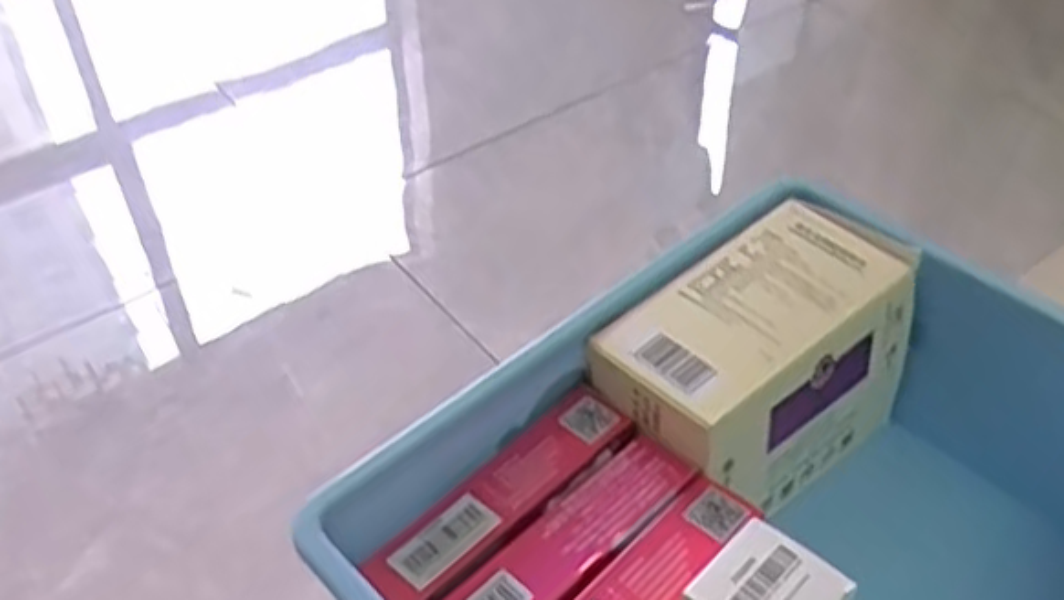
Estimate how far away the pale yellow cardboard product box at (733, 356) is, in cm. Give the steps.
Opposite edges: (659, 443), (908, 246)
Actual span ≈ 14.7 cm
Apparent span = √((908 - 659)² + (443 - 246)²) = 318 px
Focal length ≈ 1070 px
Depth = focal length · actual span / apparent span = 1070 · 14.7 / 318 = 49.5 cm
